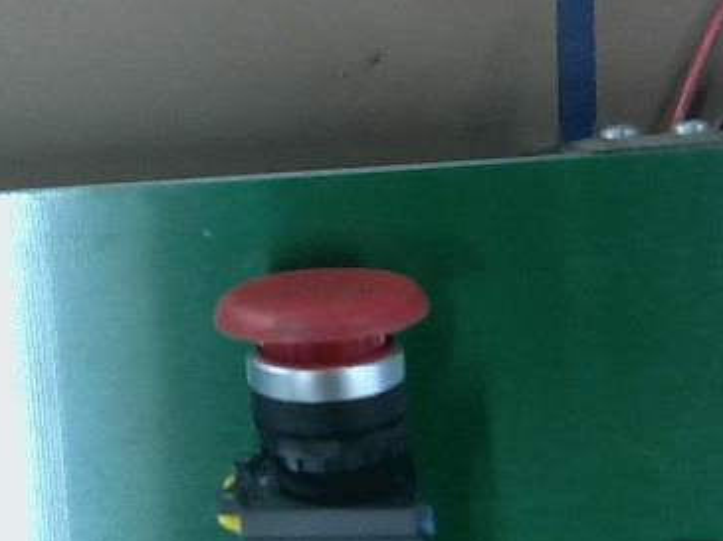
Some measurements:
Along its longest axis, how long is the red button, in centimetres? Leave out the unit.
4.0

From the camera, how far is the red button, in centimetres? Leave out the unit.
17.0

